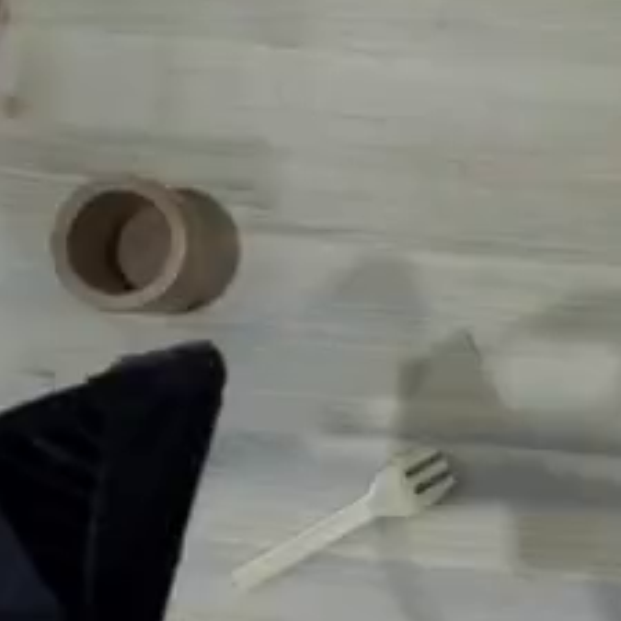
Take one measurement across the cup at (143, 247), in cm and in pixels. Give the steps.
True size ≈ 8.1 cm
Edge pixels: (51, 247), (238, 247)
Size in pixels = 238 - 51 = 187 px
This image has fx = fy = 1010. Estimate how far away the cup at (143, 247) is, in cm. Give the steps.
Depth = focal length × true size / size in pixels = 1010 × 8.1 / 187 = 43.7 cm
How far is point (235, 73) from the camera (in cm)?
48.2
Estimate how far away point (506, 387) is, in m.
0.470
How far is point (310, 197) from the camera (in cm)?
47.8
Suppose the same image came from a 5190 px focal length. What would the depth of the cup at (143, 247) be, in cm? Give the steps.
Depth = focal length × true size / size in pixels = 5190 × 8.1 / 187 = 224.8 cm
